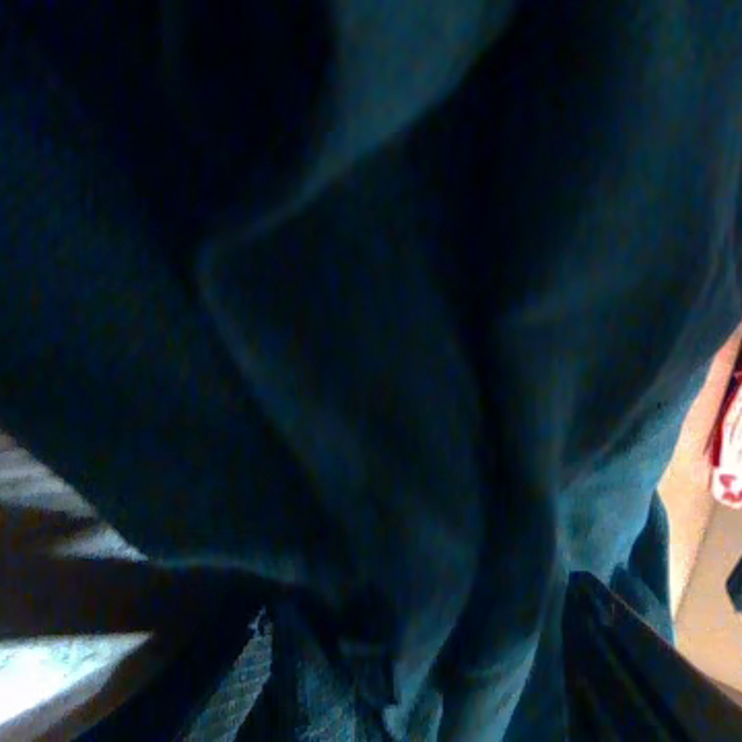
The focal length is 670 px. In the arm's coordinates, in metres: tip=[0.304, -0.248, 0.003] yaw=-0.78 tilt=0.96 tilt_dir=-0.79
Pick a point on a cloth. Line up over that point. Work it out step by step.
Cloth: pixel (318, 254)
Spot straight below the gripper: (422, 608)
Offset right in the picture ≈ -0.006 m
Offset up in the picture ≈ 0.052 m
Picture right, in the arm's axes = (cos(yaw), sin(yaw)) = (cos(-0.78), sin(-0.78)) = (0.711, -0.703)
Picture up, in the arm's axes = (-sin(yaw), cos(yaw)) = (0.703, 0.711)
Move = offset right × picture right + offset up × picture up = -0.006 × (0.711, -0.703) + 0.052 × (0.703, 0.711) = (0.032, 0.041) m
New position = tip + move = (0.304, -0.248) + (0.032, 0.041) = (0.336, -0.207) m
Length of the move = √(0.032² + 0.041²) = 0.052 m
Lined up to begin with (within 0.02 m)? 0.052 ≥ 0.02, so no
